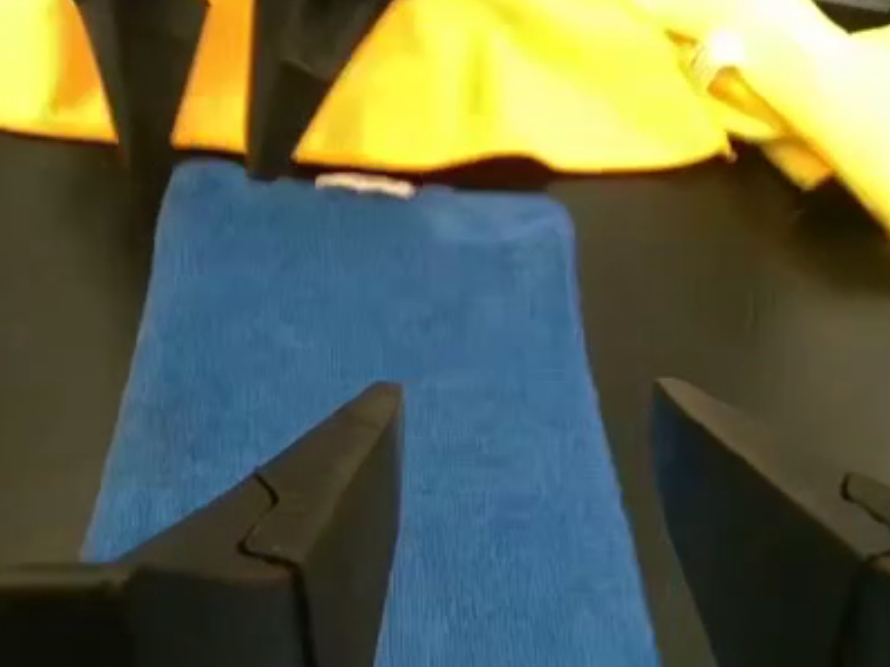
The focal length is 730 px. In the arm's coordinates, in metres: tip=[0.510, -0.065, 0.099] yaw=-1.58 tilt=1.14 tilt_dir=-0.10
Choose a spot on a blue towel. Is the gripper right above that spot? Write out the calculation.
Blue towel: at (327, 292)
Spot straight below the gripper: (435, 640)
Gap right in the picture ≈ -0.040 m
Gap up in the picture ≈ 0.108 m
Picture right, in the arm's axes = (cos(yaw), sin(yaw)) = (cos(-1.58), sin(-1.58)) = (-0.009, -1.000)
Picture up, in the arm's axes = (-sin(yaw), cos(yaw)) = (1.000, -0.009)
Move = gap right × picture right + gap up × picture up = -0.040 × (-0.009, -1.000) + 0.108 × (1.000, -0.009) = (0.108, 0.039) m
Goal = tip + move = (0.510, -0.065) + (0.108, 0.039) = (0.618, -0.026) m
Length of the move = √(0.108² + 0.039²) = 0.115 m
Lined up (within 0.02 m)? 0.115 ≥ 0.02, so no
